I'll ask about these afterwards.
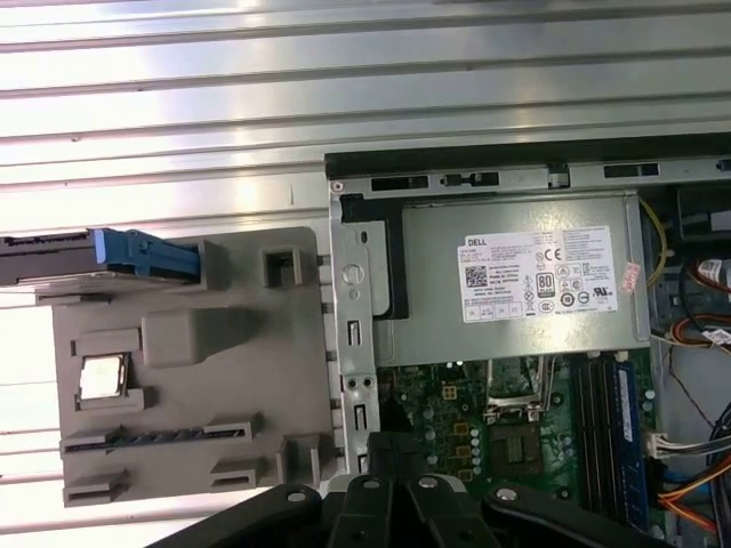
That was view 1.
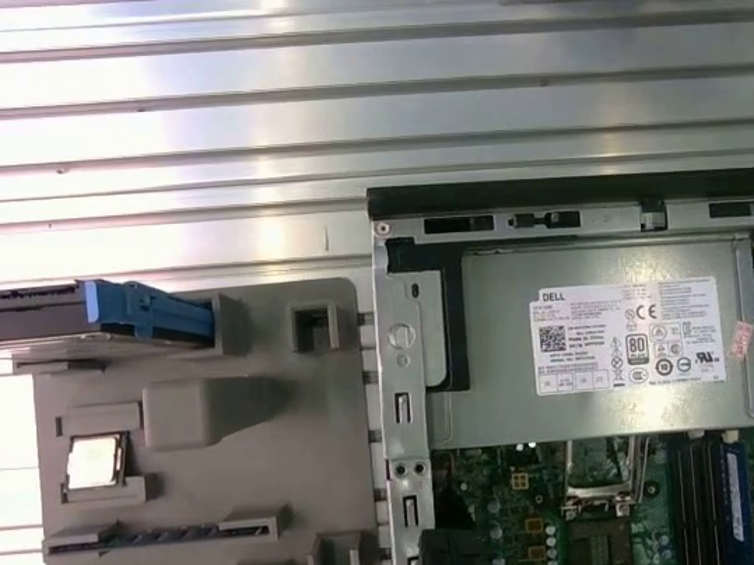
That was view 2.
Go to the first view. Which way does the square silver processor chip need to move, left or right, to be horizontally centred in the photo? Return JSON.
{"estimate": "right"}

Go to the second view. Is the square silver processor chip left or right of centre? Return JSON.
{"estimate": "left"}

